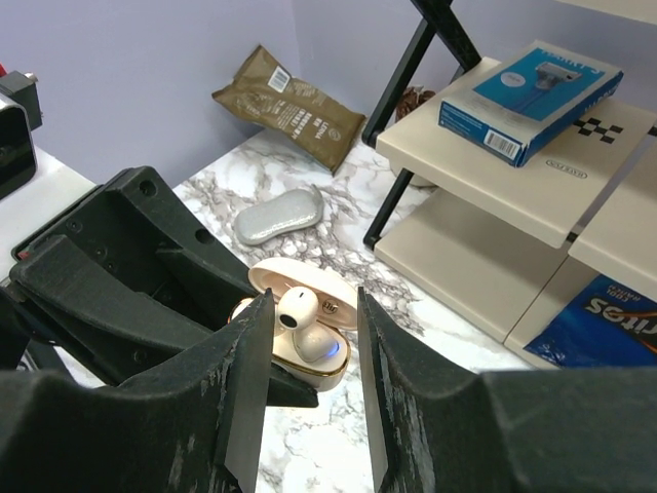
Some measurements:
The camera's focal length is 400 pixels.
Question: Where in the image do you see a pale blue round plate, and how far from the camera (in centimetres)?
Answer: This image doesn't seem to have a pale blue round plate in it.

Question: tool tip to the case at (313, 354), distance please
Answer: 2.5 cm.

